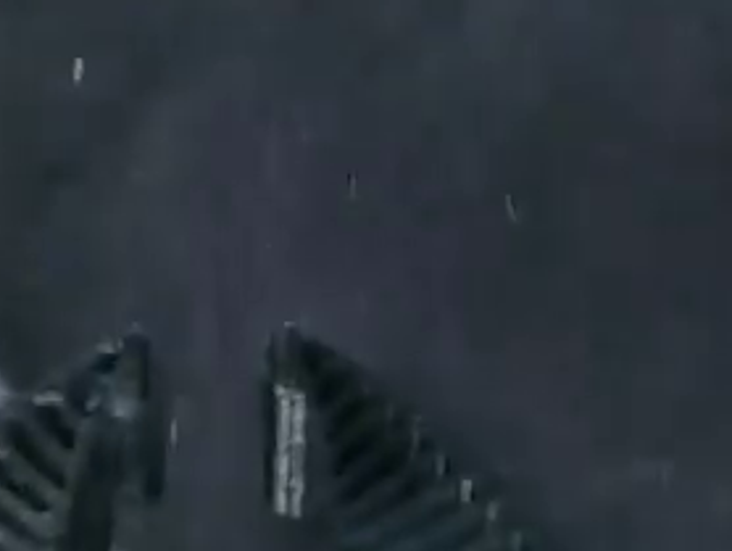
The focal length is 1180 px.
Q: What's the depth of the spot at pixel (264, 275) in this frame?
A: roughly 15.1 centimeters
Q: So how far away from us is the spot at pixel (617, 386) in this picture?
A: roughly 15.5 centimeters
Q: What's the length of the vector from the spot at pixel (488, 122) to the spot at pixel (264, 275)?
A: roughly 3.4 centimeters
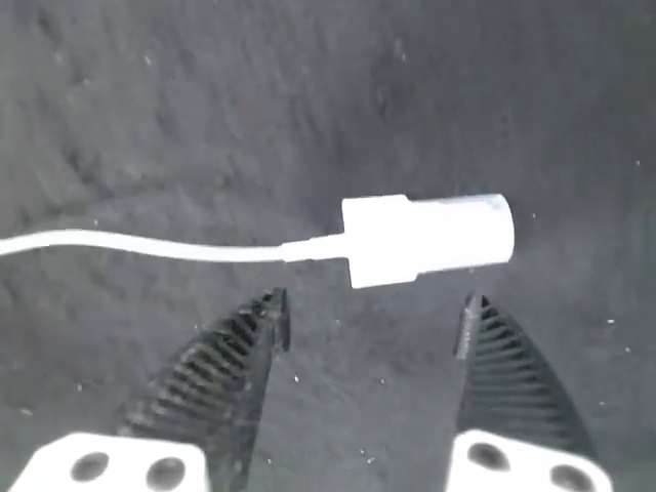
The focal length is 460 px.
Q: What's the depth of the spot at pixel (213, 101) in this frame?
A: roughly 12.1 centimeters
Q: So how far away from us is the spot at pixel (479, 103) in this picture?
A: roughly 12.0 centimeters
Q: What's the length of the vector from the spot at pixel (34, 147) to the spot at pixel (451, 416)?
A: roughly 16.2 centimeters
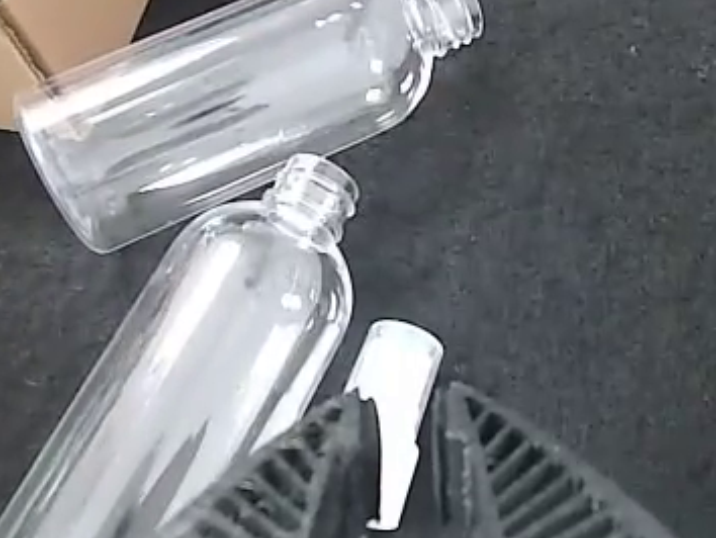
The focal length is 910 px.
Q: What's the depth of the spot at pixel (187, 417) in this frame?
A: roughly 18.0 centimeters
Q: So how far away from us is the spot at pixel (81, 227) in this picture?
A: roughly 22.4 centimeters
Q: What's the length of the vector from the spot at pixel (187, 417) to the spot at pixel (263, 314)?
A: roughly 2.4 centimeters
